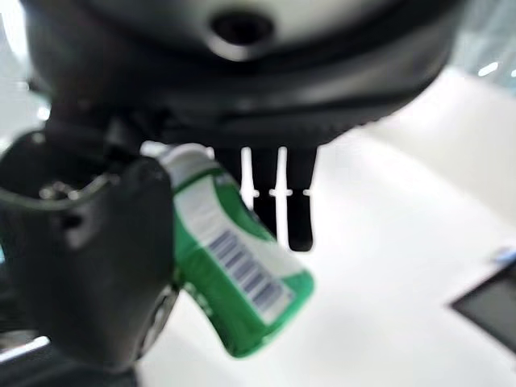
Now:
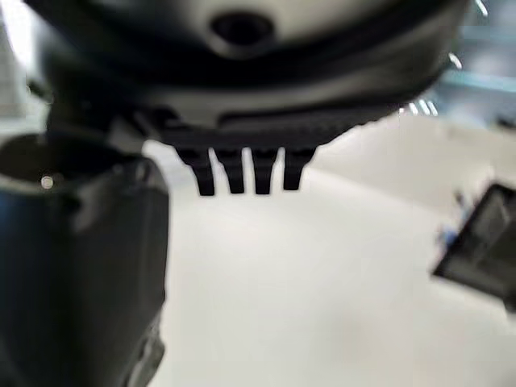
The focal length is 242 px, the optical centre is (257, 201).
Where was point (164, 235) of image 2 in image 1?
on the gripper
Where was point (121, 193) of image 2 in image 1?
on the gripper
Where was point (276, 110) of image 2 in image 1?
on the gripper
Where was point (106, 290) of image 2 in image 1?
on the gripper
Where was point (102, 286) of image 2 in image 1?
on the gripper
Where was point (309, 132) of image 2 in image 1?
on the gripper
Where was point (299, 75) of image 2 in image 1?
on the gripper
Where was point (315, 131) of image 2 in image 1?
on the gripper
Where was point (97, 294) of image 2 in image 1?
on the gripper
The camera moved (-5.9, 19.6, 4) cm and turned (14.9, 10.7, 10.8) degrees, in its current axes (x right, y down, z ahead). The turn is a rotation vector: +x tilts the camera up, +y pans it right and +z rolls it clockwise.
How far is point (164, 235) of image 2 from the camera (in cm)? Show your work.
Same point in image 1: it moves with the camera, so can't triangulate
Depth: about 8.4 cm
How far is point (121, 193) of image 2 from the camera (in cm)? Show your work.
Same point in image 1: it moves with the camera, so can't triangulate
Depth: about 6.2 cm
